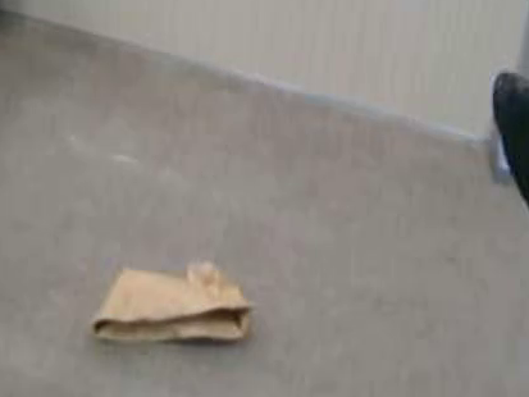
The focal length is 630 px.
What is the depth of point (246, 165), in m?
1.202
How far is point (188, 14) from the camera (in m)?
1.505
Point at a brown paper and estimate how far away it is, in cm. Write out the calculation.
Position in the image: (150, 306)
Edge pixels: (103, 303), (247, 301)
Size in pixels = √((247 − 103)² + (303 − 301)²) = 144 px
True size ≈ 18.7 cm
Distance = focal length × true size ÷ size in pixels = 630 × 18.7 ÷ 144 = 81.8 cm
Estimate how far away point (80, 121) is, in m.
1.263
